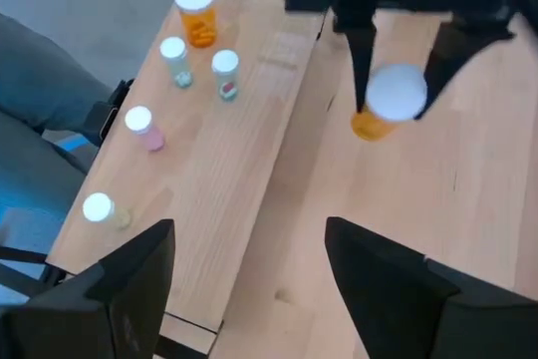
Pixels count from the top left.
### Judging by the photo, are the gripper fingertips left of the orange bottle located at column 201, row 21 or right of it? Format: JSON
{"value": "right"}

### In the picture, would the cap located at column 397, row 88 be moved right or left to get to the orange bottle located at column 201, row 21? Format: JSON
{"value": "left"}

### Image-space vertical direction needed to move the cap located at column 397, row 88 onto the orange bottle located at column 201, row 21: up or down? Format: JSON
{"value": "up"}

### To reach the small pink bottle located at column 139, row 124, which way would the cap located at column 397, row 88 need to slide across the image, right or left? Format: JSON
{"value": "left"}

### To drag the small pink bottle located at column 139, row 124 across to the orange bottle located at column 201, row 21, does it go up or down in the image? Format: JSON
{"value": "up"}

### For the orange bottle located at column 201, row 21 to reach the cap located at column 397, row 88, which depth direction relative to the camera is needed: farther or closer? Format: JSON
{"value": "closer"}

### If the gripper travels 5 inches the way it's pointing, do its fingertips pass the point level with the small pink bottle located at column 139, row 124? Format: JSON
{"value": false}

